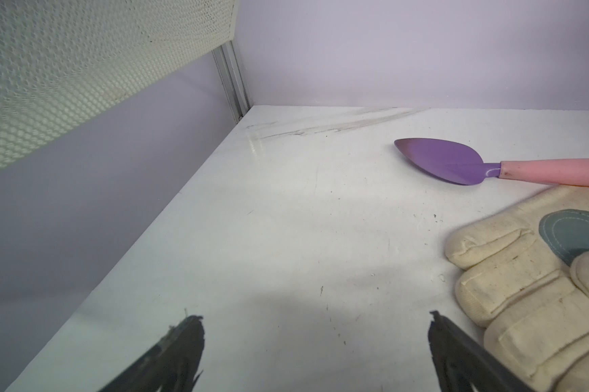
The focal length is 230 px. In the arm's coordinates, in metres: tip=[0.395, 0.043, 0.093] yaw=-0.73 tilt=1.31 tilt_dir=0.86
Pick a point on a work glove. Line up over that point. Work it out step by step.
Work glove: at (554, 285)
Where the gripper would land: (331, 378)
Error right in the image ≈ 0.155 m
Error up in the image ≈ 0.042 m
Image right, in the arm's axes = (cos(yaw), sin(yaw)) = (cos(-0.73), sin(-0.73)) = (0.745, -0.667)
Image up, in the arm's axes = (-sin(yaw), cos(yaw)) = (0.667, 0.745)
Move = error right * image right + error up * image up = 0.155 * (0.745, -0.667) + 0.042 * (0.667, 0.745) = (0.143, -0.072) m
Target = tip + move = (0.395, 0.043) + (0.143, -0.072) = (0.538, -0.029) m
Length of the move = sqrt(0.143^2 + (-0.072)^2) = 0.160 m
Already lined up (within 0.02 m)? 0.160 >= 0.02, so no
